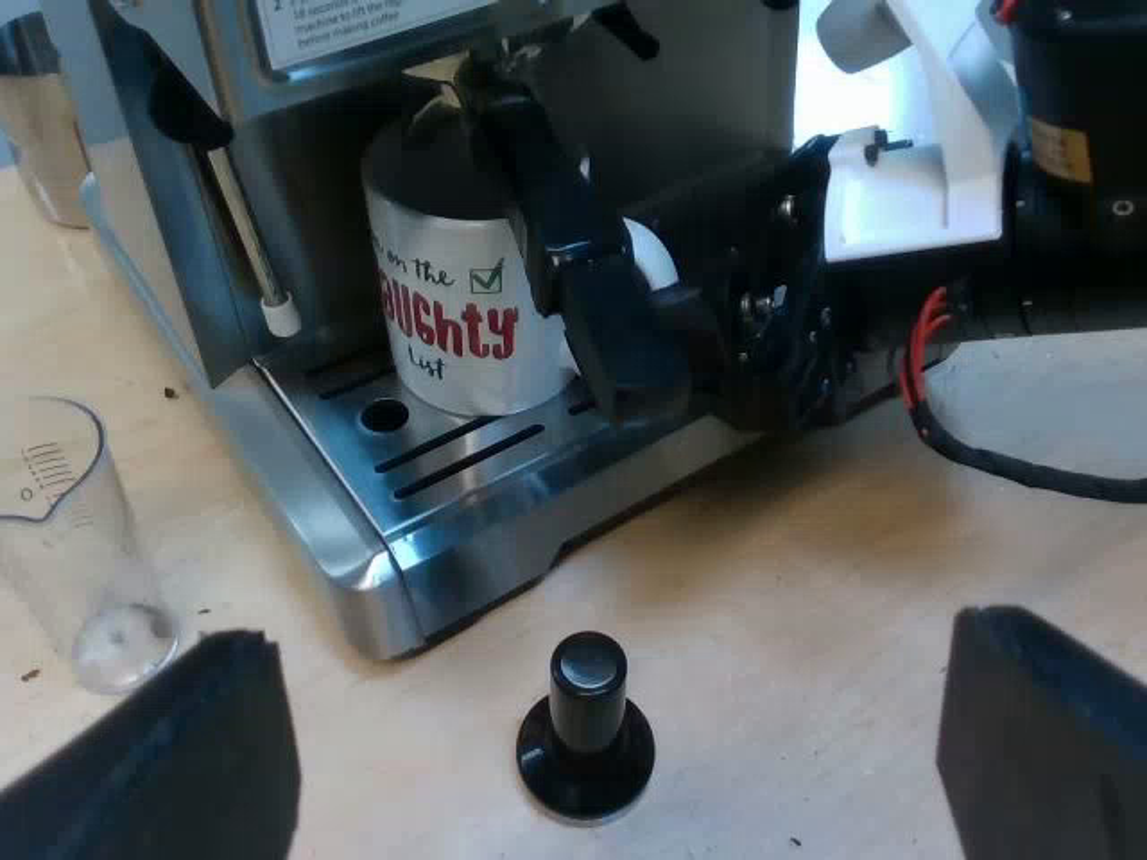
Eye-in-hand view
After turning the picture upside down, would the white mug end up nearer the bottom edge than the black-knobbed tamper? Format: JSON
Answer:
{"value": "yes"}
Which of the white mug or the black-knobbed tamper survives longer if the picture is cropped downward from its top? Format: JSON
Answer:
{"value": "the black-knobbed tamper"}
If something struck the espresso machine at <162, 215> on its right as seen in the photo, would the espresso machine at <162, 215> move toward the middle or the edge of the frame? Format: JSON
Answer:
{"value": "the edge"}
